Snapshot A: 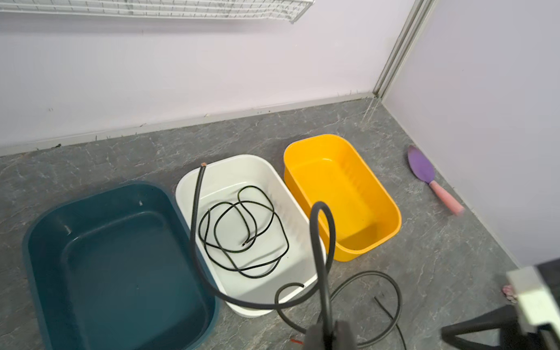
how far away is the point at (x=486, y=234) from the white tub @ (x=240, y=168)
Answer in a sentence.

I get 58.0 cm.

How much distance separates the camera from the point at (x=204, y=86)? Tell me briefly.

Looks like 61.1 cm.

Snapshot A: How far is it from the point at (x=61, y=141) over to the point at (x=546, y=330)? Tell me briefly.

Close to 71.1 cm.

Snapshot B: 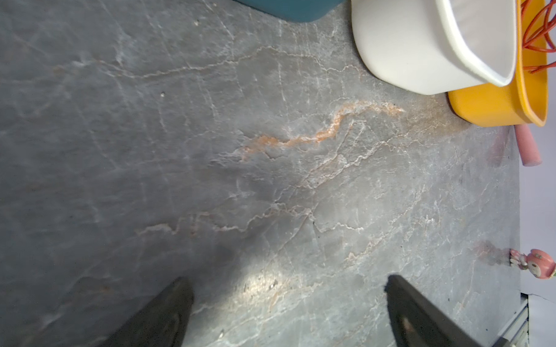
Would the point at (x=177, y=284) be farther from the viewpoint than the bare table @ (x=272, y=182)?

no

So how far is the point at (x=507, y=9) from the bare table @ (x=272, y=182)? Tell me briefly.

Somewhere around 26.4 cm.

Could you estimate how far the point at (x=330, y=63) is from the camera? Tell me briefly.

Approximately 15.1 cm.

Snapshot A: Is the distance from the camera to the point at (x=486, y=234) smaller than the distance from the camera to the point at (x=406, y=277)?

no

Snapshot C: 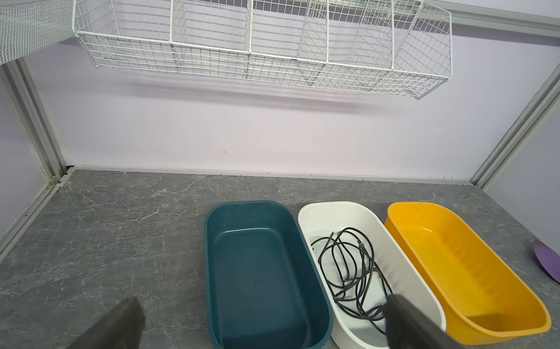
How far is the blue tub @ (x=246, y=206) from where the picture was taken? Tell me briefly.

45.8 cm from the camera.

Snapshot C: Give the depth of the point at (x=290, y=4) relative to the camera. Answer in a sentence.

That's 44.9 cm.

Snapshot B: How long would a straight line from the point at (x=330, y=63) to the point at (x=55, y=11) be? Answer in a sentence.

It's about 14.3 cm.

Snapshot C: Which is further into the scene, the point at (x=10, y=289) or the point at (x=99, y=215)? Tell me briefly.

The point at (x=99, y=215), by depth.

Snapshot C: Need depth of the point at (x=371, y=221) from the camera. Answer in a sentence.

It's 49.8 cm away.

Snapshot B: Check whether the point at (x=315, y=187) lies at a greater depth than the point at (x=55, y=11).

yes

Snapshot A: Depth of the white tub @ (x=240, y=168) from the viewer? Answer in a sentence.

It's 51.8 cm away.

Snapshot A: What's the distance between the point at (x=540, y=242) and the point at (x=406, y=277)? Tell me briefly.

approx 35.4 cm

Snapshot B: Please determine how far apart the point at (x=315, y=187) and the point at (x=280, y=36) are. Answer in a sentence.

They're about 9.4 cm apart.

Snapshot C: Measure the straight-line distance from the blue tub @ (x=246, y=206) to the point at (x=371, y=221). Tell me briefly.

Just about 24.8 cm.

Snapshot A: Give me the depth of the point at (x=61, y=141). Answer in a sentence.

It's 55.4 cm away.

